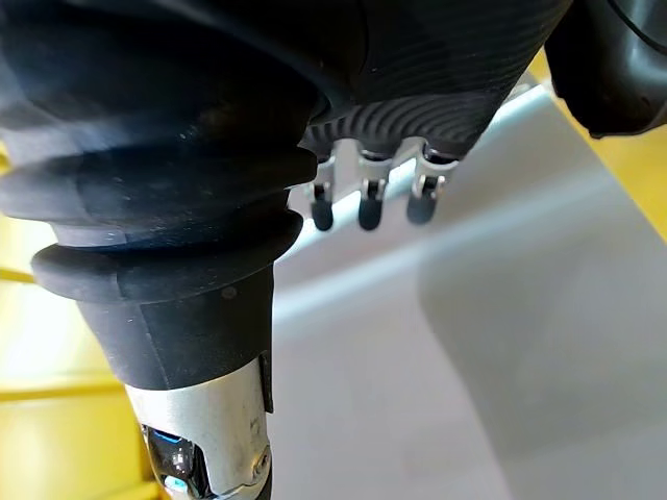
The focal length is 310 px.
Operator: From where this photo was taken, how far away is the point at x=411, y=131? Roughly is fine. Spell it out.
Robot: Ten centimetres.
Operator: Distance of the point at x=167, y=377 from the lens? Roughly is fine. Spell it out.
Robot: Seven centimetres.
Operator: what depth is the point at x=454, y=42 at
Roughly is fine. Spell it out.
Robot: Seven centimetres.
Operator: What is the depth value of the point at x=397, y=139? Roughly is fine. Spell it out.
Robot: Eleven centimetres.
